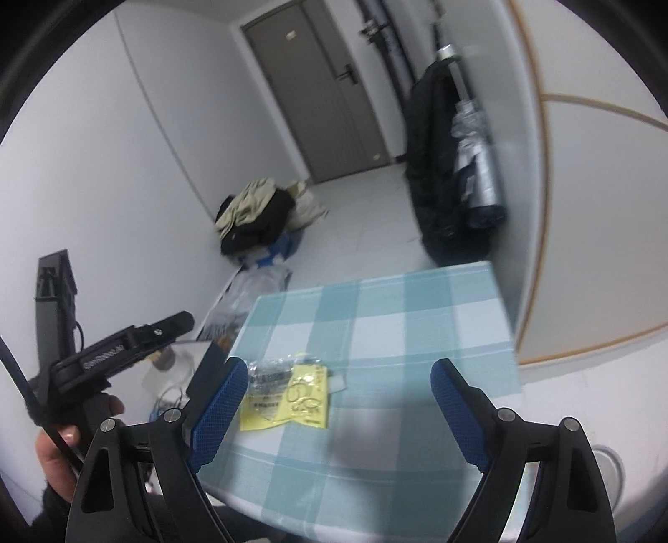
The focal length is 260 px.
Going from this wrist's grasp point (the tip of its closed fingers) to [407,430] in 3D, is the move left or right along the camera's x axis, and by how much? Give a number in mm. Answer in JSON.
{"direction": "right", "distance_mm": 68}

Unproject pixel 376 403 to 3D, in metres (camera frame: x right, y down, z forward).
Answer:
(0.040, 0.128, 0.272)

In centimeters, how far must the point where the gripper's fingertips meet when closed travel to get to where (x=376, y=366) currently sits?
19.2

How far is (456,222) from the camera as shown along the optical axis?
437 mm

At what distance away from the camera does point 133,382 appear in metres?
0.74

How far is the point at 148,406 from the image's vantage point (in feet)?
2.51

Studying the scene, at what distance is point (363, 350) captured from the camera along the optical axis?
0.33 metres

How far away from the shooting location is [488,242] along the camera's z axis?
0.47 metres

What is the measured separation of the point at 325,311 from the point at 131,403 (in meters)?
0.95

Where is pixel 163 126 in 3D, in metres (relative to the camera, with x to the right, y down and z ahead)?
(-0.927, -0.856, 0.907)

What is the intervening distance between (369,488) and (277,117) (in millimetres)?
2618

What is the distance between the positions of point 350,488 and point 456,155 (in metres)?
0.48

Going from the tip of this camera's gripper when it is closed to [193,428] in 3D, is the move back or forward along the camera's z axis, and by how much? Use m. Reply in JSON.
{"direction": "back", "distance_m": 0.066}

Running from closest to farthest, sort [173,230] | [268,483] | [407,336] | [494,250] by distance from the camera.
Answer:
[268,483]
[407,336]
[494,250]
[173,230]

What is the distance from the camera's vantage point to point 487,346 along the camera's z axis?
0.866 ft

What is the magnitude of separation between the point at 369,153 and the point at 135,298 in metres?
2.18

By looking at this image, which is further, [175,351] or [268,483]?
[175,351]

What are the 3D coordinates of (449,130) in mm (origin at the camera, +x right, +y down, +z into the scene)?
(184, -271, 350)

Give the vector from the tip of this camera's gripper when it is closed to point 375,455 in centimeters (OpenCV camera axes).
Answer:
(3.4, 13.4, 9.8)

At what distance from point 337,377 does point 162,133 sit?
1.43 m

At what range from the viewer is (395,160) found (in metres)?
2.15

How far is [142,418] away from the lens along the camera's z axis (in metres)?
0.72

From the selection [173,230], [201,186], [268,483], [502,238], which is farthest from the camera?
[201,186]

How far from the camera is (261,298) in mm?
501

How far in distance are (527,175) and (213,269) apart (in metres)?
1.38

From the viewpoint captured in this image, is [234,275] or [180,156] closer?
[180,156]
